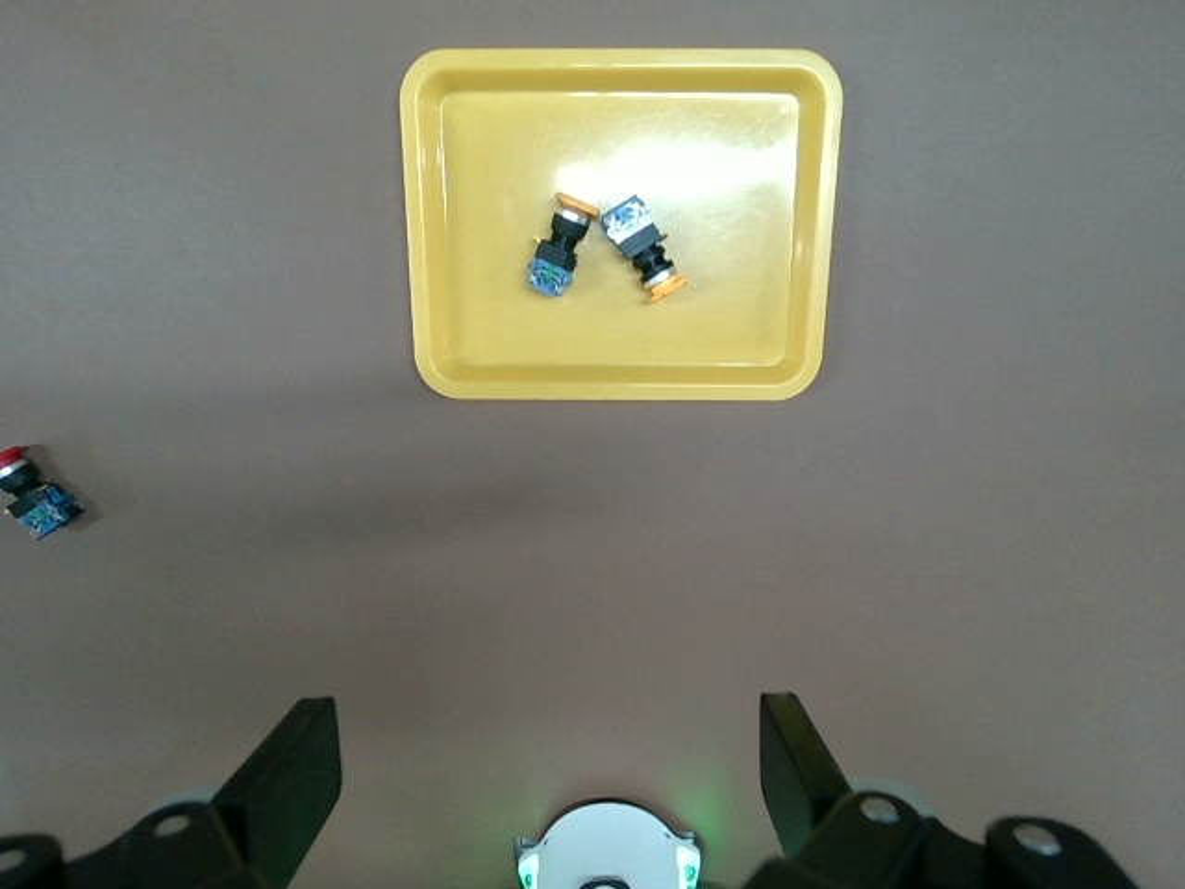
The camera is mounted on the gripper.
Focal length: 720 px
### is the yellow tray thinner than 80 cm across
Yes.

